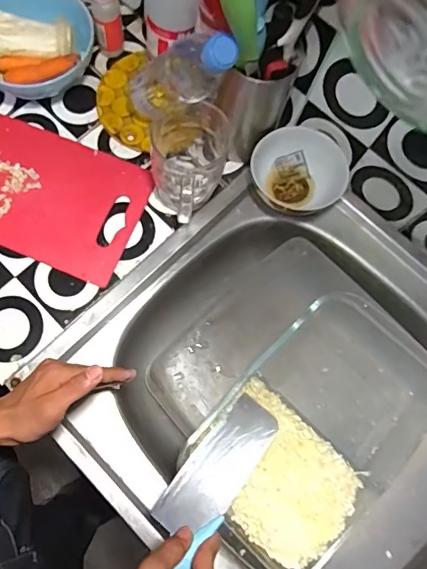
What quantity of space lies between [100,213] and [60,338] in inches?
6.98

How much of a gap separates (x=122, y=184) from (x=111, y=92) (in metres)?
0.143

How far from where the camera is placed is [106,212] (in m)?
0.611

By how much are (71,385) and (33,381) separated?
42 mm

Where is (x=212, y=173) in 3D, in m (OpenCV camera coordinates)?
(-0.008, -0.133, 0.563)

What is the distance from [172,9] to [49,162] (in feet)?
0.817

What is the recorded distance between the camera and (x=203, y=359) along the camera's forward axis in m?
0.541

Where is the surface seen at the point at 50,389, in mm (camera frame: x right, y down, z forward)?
(-153, 97, 405)

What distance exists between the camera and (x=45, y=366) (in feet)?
1.398

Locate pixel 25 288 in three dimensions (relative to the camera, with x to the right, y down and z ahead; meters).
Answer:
(-0.247, 0.005, 0.568)

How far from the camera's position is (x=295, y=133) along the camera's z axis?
612 millimetres

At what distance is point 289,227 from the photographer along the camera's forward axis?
642 millimetres

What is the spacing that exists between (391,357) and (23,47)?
60.6 cm

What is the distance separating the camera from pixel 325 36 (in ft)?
1.699

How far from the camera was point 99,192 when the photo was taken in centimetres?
61.3

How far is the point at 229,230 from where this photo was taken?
2.058 feet

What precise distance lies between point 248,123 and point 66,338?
348 millimetres

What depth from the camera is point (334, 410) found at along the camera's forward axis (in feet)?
1.743
